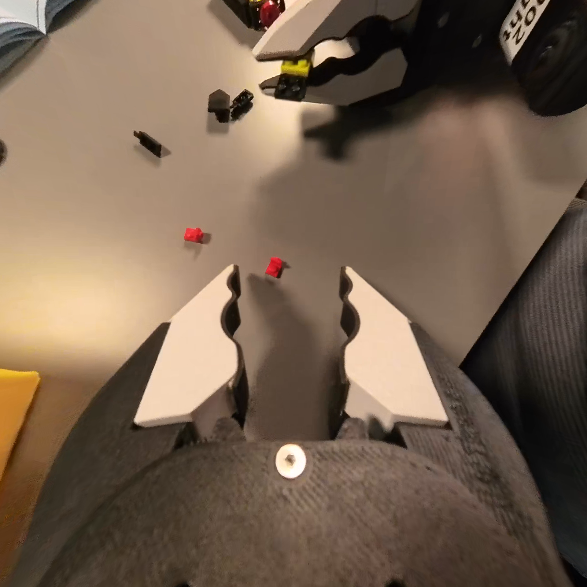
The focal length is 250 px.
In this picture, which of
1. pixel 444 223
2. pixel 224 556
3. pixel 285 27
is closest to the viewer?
pixel 224 556

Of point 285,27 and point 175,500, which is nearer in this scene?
point 175,500

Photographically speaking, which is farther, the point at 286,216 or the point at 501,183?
the point at 501,183

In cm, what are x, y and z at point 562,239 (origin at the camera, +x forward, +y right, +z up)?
(20.5, 22.4, 4.5)

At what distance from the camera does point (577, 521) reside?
0.175 metres

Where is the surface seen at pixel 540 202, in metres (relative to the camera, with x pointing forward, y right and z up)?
(0.195, 0.195, 0.072)

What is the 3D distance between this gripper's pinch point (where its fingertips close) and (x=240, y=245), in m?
0.043

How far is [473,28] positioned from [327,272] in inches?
7.10

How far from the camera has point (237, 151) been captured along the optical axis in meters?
0.182

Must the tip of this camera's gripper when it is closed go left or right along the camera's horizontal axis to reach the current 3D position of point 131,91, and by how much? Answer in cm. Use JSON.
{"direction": "left", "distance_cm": 12.1}

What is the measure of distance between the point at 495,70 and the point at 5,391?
404 mm

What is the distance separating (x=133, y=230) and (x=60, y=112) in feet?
0.354

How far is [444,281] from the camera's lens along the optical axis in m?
0.173

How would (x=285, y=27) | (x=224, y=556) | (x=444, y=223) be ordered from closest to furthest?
(x=224, y=556) → (x=285, y=27) → (x=444, y=223)

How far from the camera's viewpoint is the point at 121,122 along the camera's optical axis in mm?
178

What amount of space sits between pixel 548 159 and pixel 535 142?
18 millimetres

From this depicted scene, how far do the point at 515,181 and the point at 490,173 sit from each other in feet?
0.069

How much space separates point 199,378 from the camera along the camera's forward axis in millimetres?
71

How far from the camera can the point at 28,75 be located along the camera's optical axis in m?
0.180

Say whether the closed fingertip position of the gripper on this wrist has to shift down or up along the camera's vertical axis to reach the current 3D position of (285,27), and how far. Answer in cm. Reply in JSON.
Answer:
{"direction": "up", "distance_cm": 12.5}

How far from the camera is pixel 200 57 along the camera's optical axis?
197 millimetres

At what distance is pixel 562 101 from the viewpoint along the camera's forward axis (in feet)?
0.437

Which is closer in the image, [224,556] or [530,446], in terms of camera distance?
[224,556]

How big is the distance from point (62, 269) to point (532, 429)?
0.353 meters

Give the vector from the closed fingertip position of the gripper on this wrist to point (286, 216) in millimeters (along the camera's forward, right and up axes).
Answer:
(22, -5, 39)

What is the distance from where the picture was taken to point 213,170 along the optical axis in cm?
17.7

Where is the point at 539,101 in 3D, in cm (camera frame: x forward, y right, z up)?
(13.9, 13.9, 10.8)
